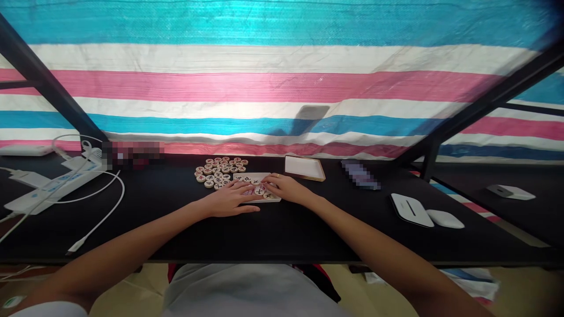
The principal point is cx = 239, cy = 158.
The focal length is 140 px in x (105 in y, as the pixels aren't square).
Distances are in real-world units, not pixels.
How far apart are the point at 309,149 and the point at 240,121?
0.966 ft

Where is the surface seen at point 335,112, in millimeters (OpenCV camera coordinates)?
(268, -171, 392)

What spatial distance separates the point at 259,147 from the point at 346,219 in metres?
0.33

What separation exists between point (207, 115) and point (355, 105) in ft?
1.31

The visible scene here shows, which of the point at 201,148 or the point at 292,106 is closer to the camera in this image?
the point at 292,106

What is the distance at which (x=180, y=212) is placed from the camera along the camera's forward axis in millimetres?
283

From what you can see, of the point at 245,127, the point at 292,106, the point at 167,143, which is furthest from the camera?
the point at 167,143

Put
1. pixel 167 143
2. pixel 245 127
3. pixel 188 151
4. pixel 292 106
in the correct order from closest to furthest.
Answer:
pixel 292 106
pixel 245 127
pixel 167 143
pixel 188 151

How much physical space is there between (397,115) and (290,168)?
1.140 ft

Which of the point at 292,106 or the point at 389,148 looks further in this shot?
the point at 389,148

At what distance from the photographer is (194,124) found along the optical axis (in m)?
0.41

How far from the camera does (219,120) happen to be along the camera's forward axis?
39.2 cm

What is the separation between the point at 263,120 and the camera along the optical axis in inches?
15.43

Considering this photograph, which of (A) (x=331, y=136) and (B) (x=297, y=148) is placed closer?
(A) (x=331, y=136)

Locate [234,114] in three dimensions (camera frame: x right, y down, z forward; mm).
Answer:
(-14, -156, 367)

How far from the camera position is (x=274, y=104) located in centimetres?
34.2

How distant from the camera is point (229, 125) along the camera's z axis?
411 millimetres

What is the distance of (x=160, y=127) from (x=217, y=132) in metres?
0.17

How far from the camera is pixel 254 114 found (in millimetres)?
364

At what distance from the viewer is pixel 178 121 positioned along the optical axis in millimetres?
408

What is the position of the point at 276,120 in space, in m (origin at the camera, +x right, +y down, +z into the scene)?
(0.102, -0.141, 0.389)

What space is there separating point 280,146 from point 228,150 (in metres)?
0.19

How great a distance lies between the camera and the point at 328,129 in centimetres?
43.8
